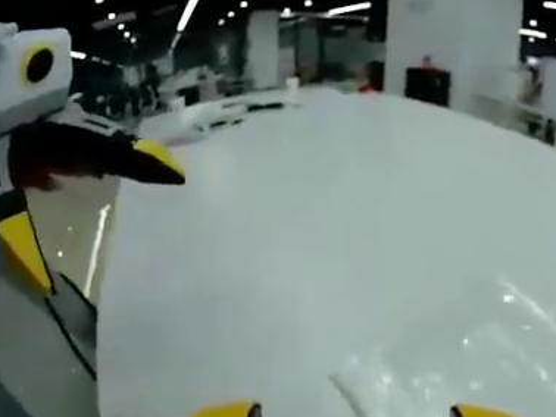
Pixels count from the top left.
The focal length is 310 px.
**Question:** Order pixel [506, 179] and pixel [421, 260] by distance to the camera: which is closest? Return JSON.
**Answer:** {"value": "pixel [421, 260]"}

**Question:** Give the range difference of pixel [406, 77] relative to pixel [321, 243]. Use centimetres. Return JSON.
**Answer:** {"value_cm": 195.6}

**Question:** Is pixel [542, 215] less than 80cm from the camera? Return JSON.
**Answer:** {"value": true}

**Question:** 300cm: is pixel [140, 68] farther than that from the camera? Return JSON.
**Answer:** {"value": true}

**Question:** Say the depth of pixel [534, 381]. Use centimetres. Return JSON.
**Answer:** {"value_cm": 14.8}

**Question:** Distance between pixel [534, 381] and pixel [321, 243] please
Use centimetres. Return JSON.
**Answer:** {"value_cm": 25.9}

